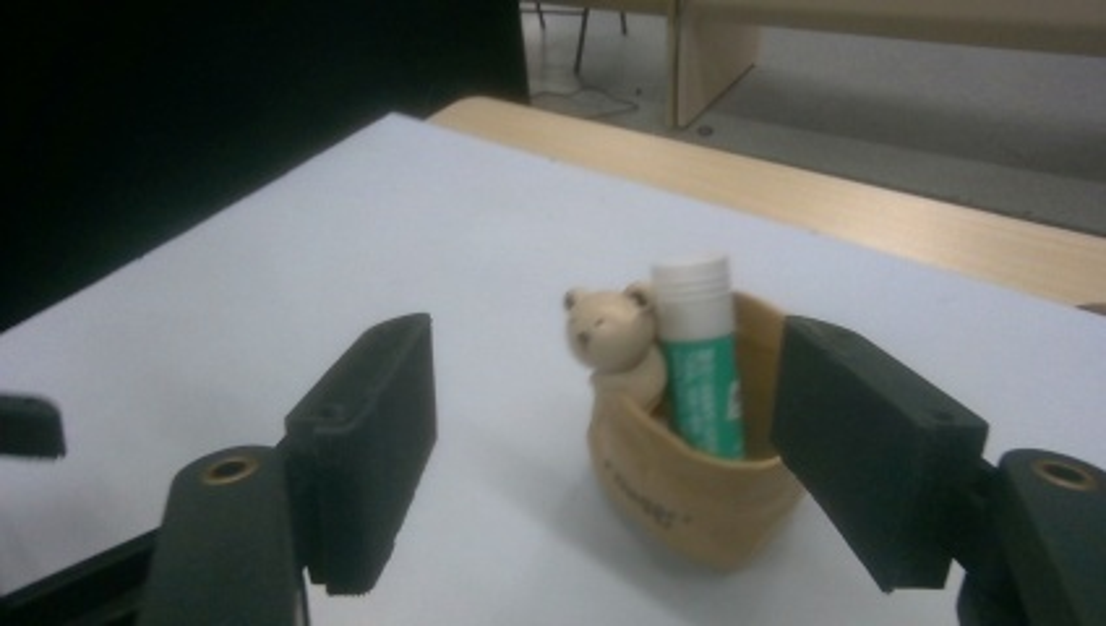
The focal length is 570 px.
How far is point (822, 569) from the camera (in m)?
0.205
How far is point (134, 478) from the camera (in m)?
0.272
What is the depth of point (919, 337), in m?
0.275
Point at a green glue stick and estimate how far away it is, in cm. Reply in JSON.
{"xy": [697, 329], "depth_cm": 18.0}
